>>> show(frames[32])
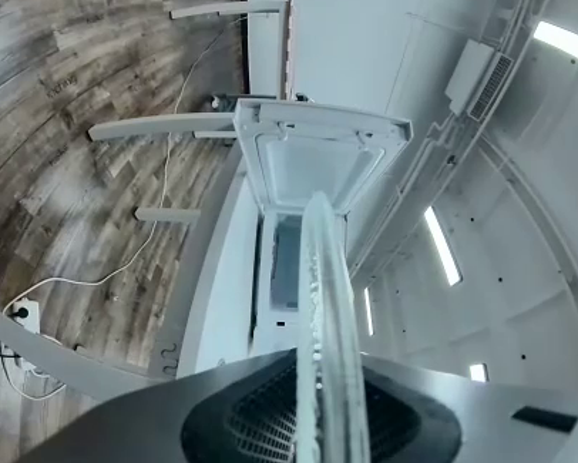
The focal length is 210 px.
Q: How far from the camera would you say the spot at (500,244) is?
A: Its depth is about 2.09 meters.
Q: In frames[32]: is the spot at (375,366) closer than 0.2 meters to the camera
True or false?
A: True
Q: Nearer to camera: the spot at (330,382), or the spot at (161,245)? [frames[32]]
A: The spot at (330,382) is in front.
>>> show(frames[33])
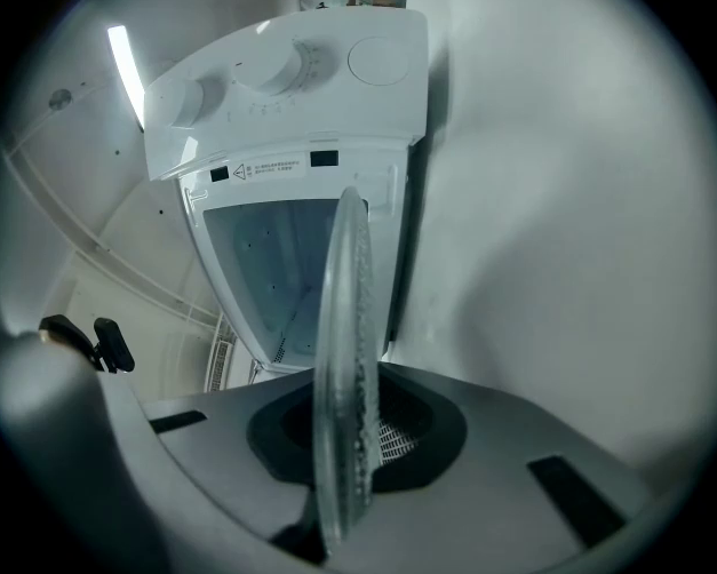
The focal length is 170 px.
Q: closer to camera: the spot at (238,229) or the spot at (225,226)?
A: The spot at (225,226) is closest.
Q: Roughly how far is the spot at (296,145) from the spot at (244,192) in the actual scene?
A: 0.06 meters
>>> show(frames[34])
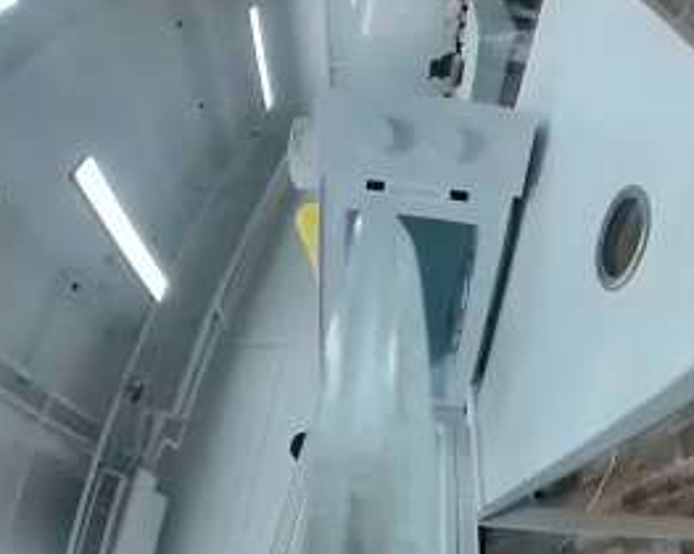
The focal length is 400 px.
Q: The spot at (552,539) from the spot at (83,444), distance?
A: Close to 3.49 meters.
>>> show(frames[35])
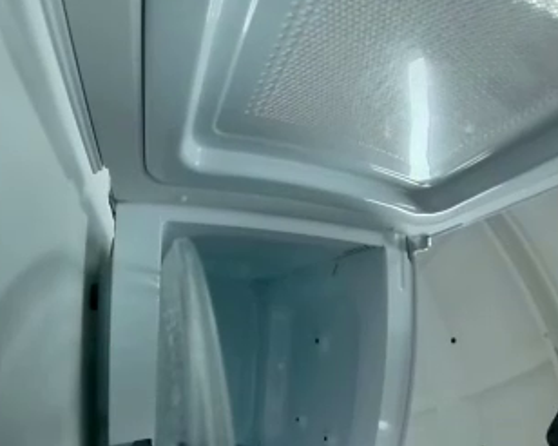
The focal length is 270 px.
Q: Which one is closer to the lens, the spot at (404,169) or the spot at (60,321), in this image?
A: The spot at (60,321) is closer.
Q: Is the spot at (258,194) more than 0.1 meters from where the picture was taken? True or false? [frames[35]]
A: True
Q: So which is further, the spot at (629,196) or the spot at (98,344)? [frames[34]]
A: Looks like the spot at (98,344).
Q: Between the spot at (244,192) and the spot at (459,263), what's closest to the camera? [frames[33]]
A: It's the spot at (459,263).
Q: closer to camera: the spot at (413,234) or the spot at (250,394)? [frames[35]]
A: The spot at (413,234) is closer to the camera.
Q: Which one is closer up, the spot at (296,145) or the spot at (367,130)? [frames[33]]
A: The spot at (367,130) is in front.
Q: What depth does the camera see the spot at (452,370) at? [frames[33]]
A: It's about 0.09 meters away.
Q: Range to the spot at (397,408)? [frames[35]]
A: Its depth is about 0.19 meters.
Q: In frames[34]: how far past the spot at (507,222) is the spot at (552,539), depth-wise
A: That's about 0.93 meters.
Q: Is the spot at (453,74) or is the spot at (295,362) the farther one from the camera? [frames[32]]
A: The spot at (453,74) is farther.
